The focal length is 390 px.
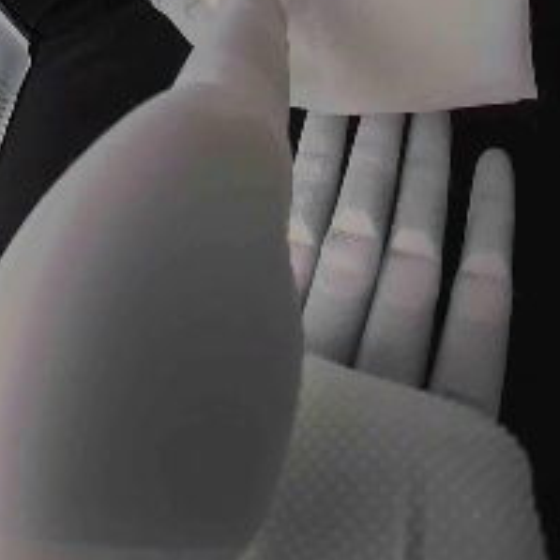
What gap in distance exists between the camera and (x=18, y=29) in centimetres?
114.5

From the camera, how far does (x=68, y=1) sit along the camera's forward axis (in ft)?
3.54

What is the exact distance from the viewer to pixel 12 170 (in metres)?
1.06

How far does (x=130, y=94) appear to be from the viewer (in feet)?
2.97
